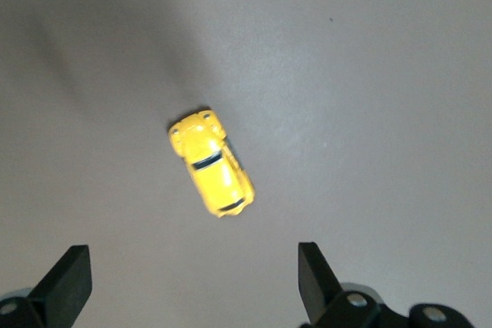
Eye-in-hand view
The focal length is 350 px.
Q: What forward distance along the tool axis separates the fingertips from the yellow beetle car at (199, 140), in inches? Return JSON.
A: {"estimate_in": 5.3}
